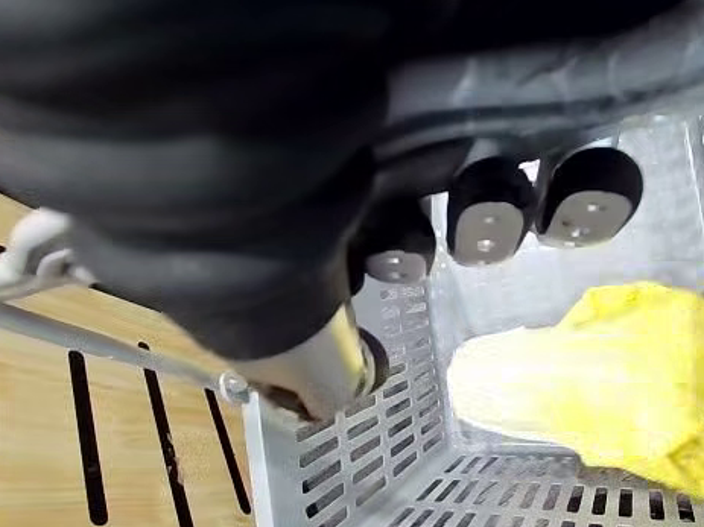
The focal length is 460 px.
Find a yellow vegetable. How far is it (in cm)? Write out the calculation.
Location: (581, 389)
Endpoints: (590, 465), (644, 283)
Size in the image = √((644 - 590)² + (465 - 283)²) = 190 px
Real size ≈ 12.2 cm
Depth = focal length · real size / size in the image = 460 · 12.2 / 190 = 29.5 cm
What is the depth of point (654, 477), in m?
0.273
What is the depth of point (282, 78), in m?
0.050
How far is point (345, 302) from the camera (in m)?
0.087
